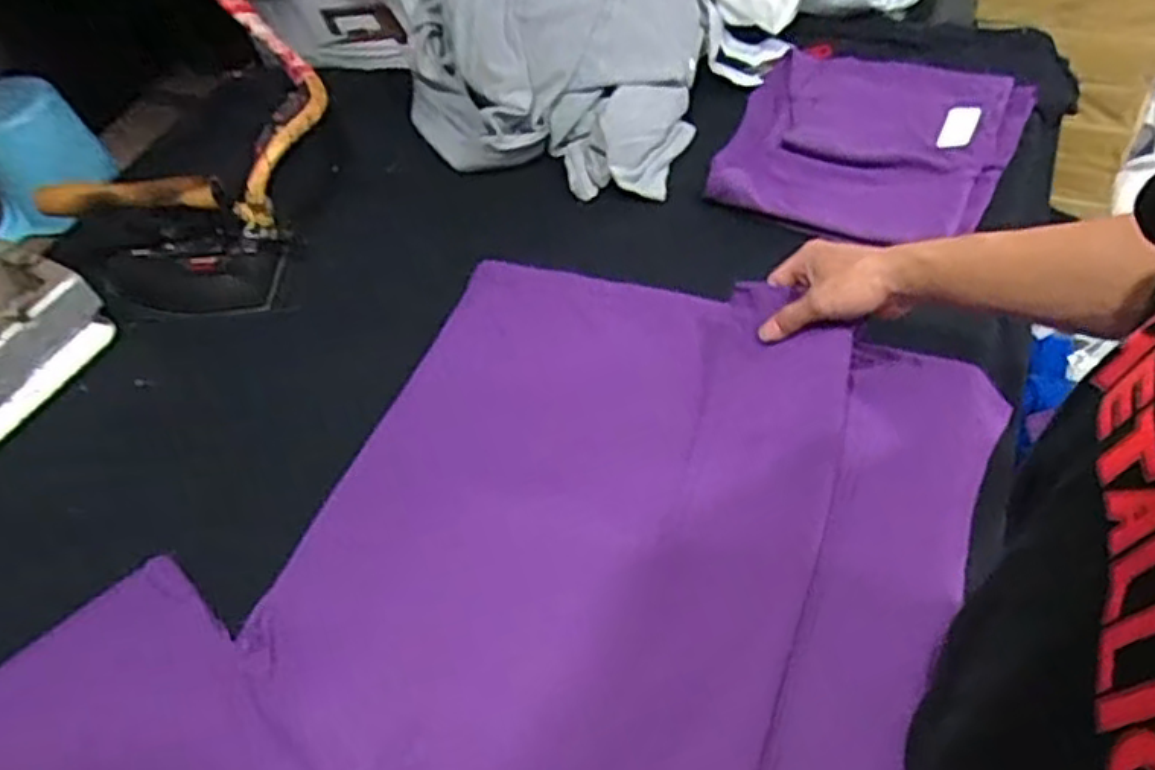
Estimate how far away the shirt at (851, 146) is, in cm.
92.7
